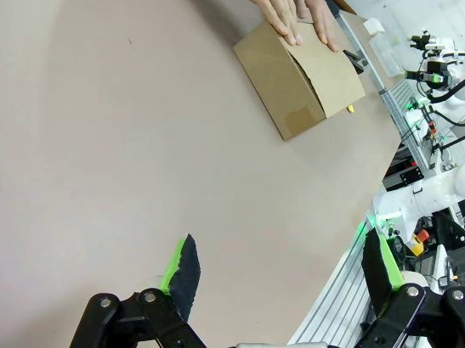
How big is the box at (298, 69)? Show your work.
Physical size ≈ 14.3 cm
Edges: (280, 36), (326, 118)
Apparent size = sqrt((326 - 280)^2 + (118 - 36)^2) = 94 px
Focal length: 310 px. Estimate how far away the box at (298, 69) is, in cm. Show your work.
Depth = focal length * physical size / apparent size = 310 * 14.3 / 94 = 47.2 cm
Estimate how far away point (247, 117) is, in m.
0.46
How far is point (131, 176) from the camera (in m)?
0.29
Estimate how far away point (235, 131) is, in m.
0.43
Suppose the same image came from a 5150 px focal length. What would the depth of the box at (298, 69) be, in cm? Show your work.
Depth = focal length * physical size / apparent size = 5150 * 14.3 / 94 = 783.5 cm
